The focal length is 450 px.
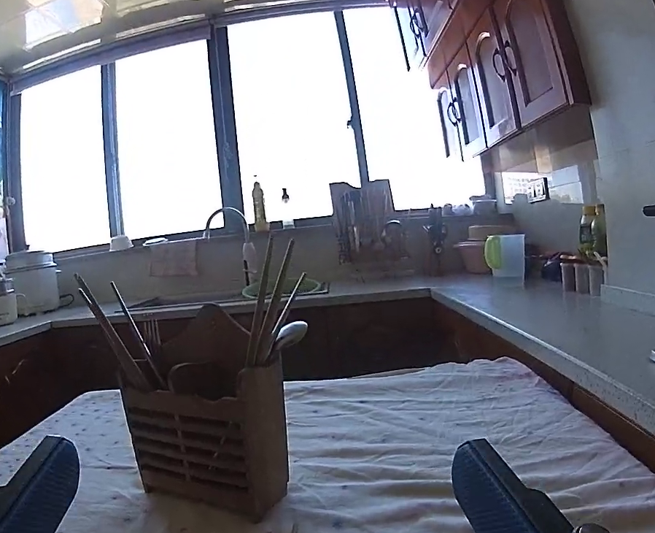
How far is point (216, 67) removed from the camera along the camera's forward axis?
2195 millimetres

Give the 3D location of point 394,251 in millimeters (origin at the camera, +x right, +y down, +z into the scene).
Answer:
(280, -64, 1855)

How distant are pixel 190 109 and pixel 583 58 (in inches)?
76.28

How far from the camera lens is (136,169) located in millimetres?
2244

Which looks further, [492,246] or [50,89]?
[50,89]

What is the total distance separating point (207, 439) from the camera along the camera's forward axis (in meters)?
0.355

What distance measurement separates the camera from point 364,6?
217.6 centimetres

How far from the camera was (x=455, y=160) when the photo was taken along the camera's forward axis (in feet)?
6.278

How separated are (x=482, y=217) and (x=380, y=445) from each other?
1.756 meters

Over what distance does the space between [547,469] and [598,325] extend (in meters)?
0.453

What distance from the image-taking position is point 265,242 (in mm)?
2016

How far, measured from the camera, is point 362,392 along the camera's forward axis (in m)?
0.661

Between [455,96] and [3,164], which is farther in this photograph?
[3,164]

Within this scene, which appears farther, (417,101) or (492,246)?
(417,101)

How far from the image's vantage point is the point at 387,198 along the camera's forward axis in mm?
1903

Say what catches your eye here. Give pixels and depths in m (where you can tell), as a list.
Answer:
- sink [253,287]
- slatted wooden utensil holder [208,442]: 0.355 m

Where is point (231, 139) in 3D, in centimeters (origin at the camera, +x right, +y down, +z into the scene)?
(-47.6, -66.1, 221.3)

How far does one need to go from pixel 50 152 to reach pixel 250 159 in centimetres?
121.6
